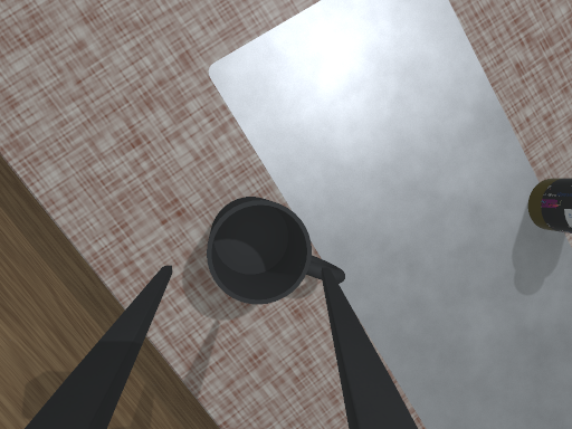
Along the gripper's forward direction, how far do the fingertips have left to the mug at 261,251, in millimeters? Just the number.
141
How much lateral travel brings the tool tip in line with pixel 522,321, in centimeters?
right: 24.2
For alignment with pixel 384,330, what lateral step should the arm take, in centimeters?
right: 10.7
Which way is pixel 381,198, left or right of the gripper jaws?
right
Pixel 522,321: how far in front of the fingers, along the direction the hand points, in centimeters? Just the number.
15.3
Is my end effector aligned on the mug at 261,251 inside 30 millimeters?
no
